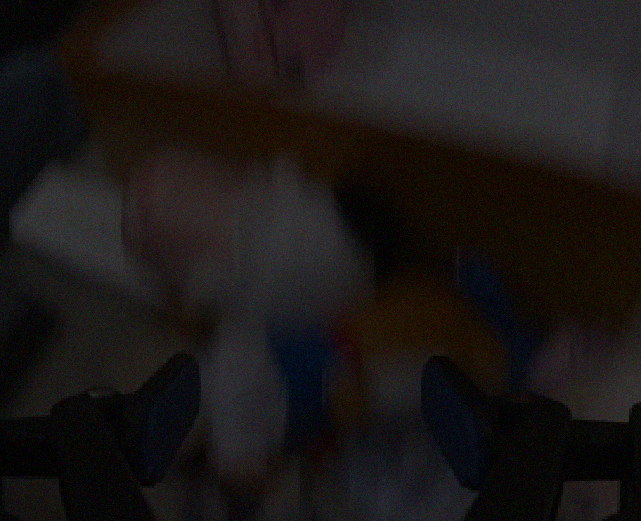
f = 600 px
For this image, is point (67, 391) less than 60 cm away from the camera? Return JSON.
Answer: {"value": true}
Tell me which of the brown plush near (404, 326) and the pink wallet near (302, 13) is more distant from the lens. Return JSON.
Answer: {"value": "pink wallet"}
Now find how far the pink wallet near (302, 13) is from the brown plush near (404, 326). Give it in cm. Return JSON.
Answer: {"value_cm": 23.2}
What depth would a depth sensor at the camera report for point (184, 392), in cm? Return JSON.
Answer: {"value_cm": 11.4}
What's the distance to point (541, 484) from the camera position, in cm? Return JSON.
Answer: {"value_cm": 7.0}
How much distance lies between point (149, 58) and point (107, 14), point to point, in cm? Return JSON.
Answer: {"value_cm": 4.2}
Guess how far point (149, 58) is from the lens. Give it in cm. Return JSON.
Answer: {"value_cm": 32.8}
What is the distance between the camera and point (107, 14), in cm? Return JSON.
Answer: {"value_cm": 29.2}
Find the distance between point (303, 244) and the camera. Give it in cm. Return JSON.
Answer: {"value_cm": 23.1}
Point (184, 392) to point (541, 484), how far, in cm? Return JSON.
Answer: {"value_cm": 6.9}
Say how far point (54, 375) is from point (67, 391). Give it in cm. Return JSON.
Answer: {"value_cm": 1.5}
